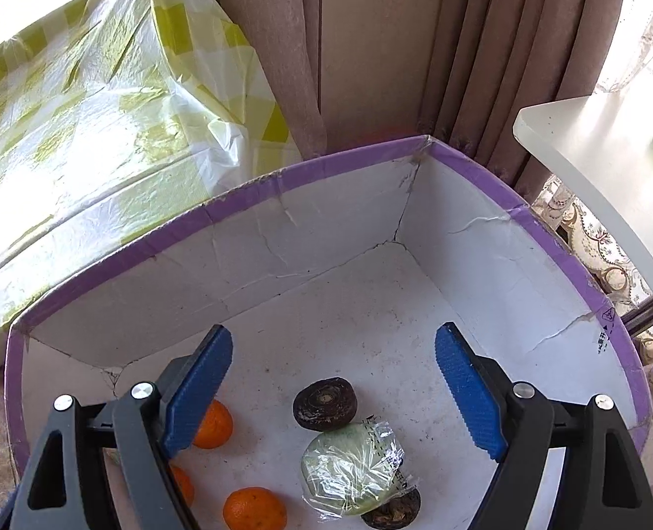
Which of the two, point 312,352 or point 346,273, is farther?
point 346,273

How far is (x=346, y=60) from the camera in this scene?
0.49 metres

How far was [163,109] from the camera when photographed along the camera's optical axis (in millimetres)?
211

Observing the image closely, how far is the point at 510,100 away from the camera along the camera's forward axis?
453 millimetres

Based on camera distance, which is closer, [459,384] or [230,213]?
[459,384]

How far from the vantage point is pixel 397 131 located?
2.376 feet

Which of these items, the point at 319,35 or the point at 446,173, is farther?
the point at 319,35

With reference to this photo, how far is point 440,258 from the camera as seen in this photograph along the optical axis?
9.16 inches

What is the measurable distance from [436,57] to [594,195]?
58.5 centimetres

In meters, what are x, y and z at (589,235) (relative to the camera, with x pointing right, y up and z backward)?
(0.840, 0.080, -0.709)

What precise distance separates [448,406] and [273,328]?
148 mm

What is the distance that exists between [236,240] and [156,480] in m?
0.14

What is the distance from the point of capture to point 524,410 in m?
0.06

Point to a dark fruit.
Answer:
[392, 513]

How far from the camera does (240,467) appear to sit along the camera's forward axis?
178 millimetres

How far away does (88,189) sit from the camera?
0.532 ft

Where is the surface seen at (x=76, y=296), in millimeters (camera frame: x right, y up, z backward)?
(-141, -20, -129)

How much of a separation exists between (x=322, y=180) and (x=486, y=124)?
56.7 cm
